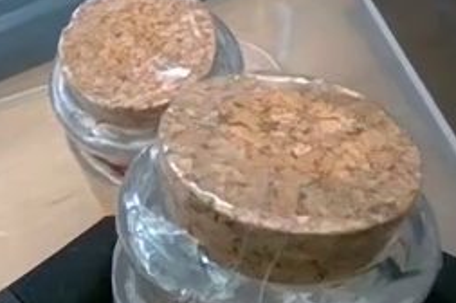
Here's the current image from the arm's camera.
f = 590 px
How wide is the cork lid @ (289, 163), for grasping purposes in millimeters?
Approx. 30 millimeters

